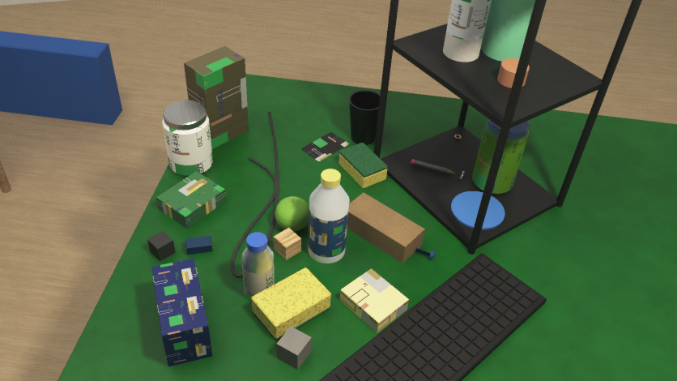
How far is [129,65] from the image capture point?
2732 mm

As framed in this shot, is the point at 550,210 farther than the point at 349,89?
No

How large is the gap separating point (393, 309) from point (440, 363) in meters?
0.108

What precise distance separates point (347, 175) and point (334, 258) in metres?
0.225

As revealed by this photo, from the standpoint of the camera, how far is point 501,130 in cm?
94.5

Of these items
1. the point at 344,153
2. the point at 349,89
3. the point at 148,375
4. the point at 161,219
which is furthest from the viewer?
the point at 349,89

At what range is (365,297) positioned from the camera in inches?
39.48

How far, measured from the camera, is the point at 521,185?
1244mm

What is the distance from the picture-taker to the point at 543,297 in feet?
3.404

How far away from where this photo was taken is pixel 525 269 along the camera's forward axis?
1.099 m

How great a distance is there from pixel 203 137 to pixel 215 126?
0.283 ft

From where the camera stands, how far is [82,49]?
88.75 inches

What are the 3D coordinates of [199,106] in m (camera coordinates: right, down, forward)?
(-0.253, -0.153, 1.188)

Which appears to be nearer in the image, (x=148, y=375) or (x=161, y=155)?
(x=148, y=375)

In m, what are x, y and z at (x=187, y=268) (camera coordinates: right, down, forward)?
(-0.224, 0.116, 0.966)

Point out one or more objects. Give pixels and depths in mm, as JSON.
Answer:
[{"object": "box", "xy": [219, 92], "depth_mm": 1227}, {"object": "cup", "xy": [364, 117], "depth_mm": 1271}, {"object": "jar", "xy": [508, 157], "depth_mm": 1156}]

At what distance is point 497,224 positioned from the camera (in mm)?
1155

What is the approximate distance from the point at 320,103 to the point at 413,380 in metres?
0.704
